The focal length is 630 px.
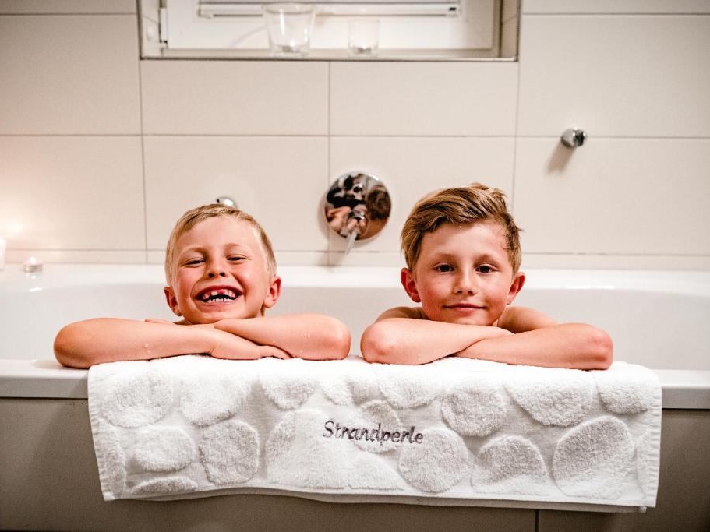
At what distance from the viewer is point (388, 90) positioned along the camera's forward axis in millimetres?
1550

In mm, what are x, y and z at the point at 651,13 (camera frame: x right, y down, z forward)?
(718, -611, 1529)

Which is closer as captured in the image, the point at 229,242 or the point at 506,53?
the point at 229,242

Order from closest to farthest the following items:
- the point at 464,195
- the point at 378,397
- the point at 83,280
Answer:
1. the point at 378,397
2. the point at 464,195
3. the point at 83,280

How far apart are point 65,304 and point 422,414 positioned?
1.04 metres

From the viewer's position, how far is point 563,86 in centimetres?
155

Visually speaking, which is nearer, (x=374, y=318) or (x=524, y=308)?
(x=524, y=308)

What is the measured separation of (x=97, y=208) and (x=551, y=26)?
1226 millimetres

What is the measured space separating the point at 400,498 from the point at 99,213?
45.3 inches

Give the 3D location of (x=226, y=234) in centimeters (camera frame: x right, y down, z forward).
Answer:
(-22, -6, 107)

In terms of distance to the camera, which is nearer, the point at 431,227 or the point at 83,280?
the point at 431,227

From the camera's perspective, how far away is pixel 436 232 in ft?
3.45

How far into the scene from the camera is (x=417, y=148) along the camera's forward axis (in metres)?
1.58

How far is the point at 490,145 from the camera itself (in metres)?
1.57

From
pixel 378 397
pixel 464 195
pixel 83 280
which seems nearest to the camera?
pixel 378 397

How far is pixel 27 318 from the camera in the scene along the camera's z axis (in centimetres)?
145

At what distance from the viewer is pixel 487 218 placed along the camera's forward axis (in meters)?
1.05

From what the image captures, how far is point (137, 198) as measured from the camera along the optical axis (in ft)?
5.25

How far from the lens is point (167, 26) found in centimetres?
169

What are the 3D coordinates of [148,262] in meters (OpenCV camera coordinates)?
(-0.54, -0.01, 1.64)

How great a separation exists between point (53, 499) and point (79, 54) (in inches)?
43.9

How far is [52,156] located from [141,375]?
100 centimetres

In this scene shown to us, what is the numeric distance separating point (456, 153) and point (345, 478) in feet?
3.22
